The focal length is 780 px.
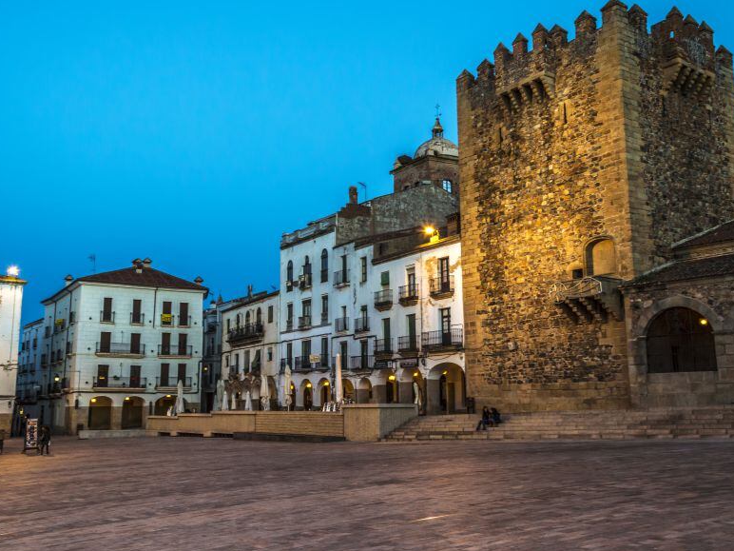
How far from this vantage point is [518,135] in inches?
1277

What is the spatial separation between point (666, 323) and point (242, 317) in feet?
130

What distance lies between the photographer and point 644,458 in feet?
48.0

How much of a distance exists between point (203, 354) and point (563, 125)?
44.4m

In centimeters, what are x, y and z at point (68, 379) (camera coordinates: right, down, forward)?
(-2271, 790, 5854)

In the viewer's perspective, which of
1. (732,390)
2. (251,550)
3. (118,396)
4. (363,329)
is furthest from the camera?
(118,396)

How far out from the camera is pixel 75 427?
56.1 metres

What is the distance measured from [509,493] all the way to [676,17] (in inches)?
1046

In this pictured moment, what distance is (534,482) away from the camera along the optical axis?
37.8ft

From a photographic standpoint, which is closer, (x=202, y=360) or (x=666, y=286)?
(x=666, y=286)

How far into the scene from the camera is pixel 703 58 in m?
31.8

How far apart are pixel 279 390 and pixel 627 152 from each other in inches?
1227

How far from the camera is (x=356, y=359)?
4677 centimetres

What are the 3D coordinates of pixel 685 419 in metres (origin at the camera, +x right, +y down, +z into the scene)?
(9.22, 4.15, 22.91)

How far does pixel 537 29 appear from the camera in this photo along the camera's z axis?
31624 mm

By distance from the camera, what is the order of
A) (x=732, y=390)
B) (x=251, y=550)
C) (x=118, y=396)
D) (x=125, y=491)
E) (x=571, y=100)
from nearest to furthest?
(x=251, y=550), (x=125, y=491), (x=732, y=390), (x=571, y=100), (x=118, y=396)

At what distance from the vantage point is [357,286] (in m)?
47.3

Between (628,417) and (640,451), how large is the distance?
8.82 meters

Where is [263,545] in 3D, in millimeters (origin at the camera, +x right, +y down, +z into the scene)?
(-985, 2572, 7411)

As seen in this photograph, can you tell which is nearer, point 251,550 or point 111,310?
point 251,550

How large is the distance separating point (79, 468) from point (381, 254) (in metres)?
29.9

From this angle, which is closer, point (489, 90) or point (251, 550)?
point (251, 550)

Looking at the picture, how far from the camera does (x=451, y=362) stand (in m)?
39.9
